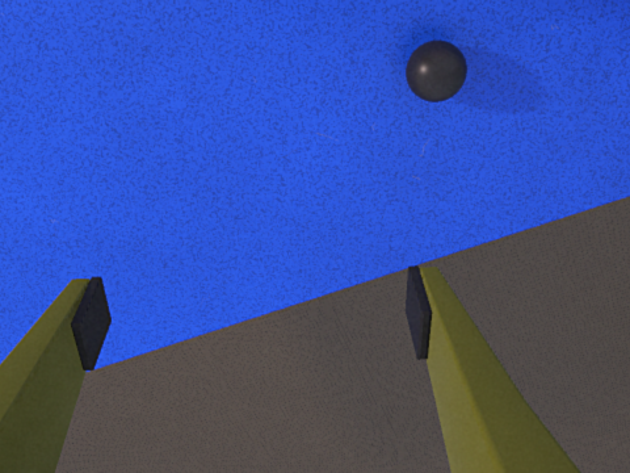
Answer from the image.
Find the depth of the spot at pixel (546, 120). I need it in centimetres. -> 30.6 centimetres
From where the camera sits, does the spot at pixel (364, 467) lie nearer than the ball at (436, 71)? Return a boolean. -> false
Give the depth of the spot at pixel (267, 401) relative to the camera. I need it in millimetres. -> 1560 millimetres
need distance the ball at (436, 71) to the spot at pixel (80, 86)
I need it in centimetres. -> 16.0 centimetres
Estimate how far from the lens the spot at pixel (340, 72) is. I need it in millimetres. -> 293 millimetres
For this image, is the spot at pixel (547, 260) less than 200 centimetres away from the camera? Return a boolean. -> true
